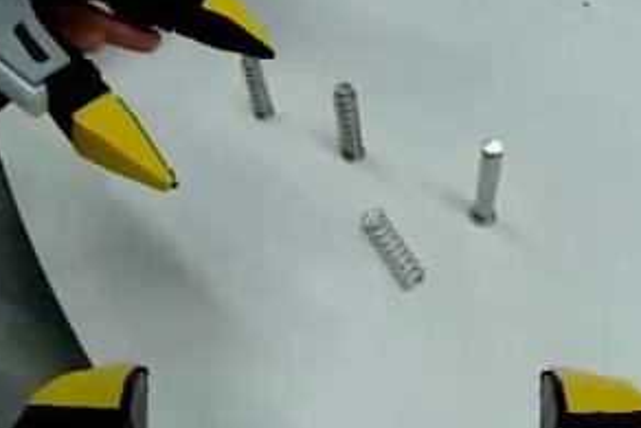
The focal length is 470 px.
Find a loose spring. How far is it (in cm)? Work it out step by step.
Pixel: (387, 249)
Opposite edges: (367, 211), (416, 284)
Size in pixels = sqrt((416 - 367)^2 + (284 - 211)^2) = 88 px
Physical size ≈ 5.2 cm
Distance = focal length * physical size / size in pixels = 470 * 5.2 / 88 = 27.8 cm
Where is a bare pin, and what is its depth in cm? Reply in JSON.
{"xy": [488, 178], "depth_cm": 24.8}
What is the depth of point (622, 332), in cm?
20.4
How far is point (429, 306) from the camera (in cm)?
23.9
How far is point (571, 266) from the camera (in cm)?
24.0
